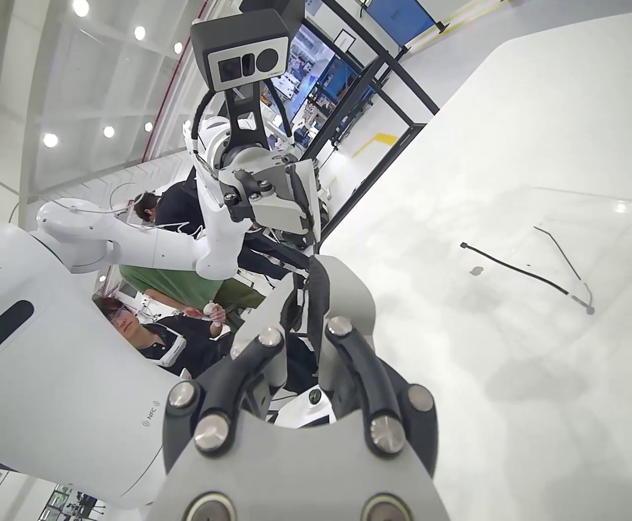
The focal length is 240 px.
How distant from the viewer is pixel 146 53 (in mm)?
2968

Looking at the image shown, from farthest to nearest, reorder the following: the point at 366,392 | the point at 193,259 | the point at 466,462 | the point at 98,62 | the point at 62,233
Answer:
the point at 98,62 → the point at 193,259 → the point at 62,233 → the point at 466,462 → the point at 366,392

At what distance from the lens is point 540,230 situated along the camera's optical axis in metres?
0.21

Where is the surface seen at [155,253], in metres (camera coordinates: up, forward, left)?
(-0.012, 0.511, 0.334)

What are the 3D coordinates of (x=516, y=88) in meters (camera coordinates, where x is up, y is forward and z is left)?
(0.242, 0.345, -0.311)

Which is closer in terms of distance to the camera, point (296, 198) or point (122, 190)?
point (296, 198)

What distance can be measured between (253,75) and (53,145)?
3.94m

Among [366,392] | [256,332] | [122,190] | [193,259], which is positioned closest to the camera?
[366,392]

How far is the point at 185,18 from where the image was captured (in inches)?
122.67

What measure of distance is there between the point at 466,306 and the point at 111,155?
4820 millimetres

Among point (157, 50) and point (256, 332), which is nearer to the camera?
point (256, 332)

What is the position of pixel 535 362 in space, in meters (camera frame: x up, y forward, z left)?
(-0.085, 0.167, -0.165)

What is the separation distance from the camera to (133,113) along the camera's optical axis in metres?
3.44

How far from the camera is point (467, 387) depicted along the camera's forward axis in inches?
7.79

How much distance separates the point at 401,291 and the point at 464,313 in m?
0.10

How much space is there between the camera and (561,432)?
134 millimetres

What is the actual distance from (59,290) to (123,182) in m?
4.45

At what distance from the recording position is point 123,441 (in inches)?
12.47

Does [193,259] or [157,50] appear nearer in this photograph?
[193,259]

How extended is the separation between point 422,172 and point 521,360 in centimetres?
35.2

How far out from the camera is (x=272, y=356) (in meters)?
0.07

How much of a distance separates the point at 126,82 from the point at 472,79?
4.13m

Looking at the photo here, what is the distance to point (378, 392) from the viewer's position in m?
0.06
